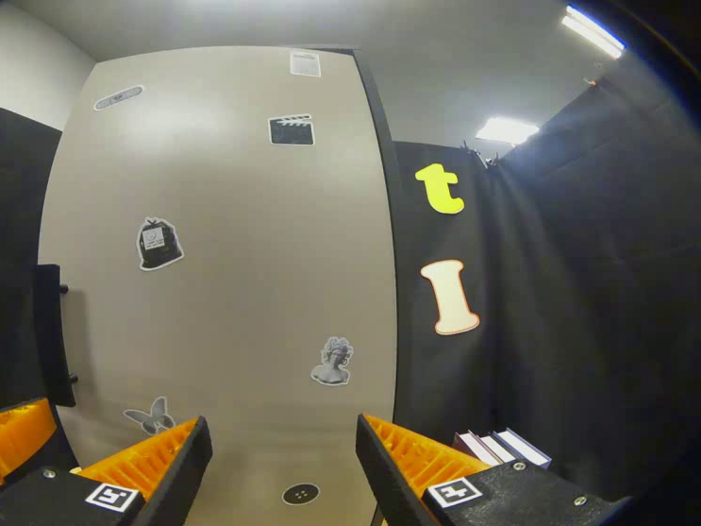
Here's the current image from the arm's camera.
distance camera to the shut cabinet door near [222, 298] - 24.8 cm.
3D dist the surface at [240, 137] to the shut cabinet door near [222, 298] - 19.3 cm.
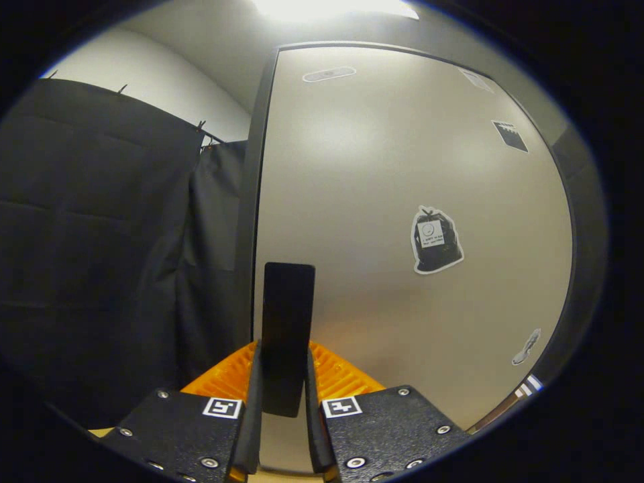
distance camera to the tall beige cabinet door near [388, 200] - 15.1 cm.
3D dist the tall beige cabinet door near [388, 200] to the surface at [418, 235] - 3.6 cm.
